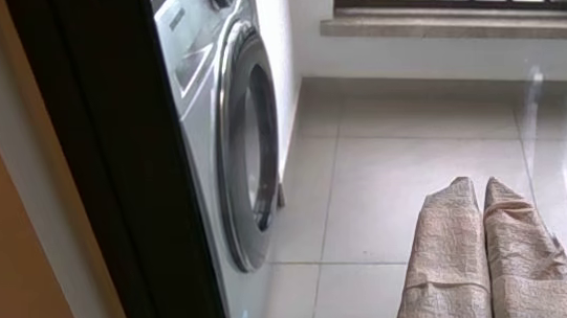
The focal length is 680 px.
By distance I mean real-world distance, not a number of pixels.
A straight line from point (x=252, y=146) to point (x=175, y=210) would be 66 cm long.
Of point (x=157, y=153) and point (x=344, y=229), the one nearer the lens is point (x=157, y=153).
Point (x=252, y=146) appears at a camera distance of 143 cm.
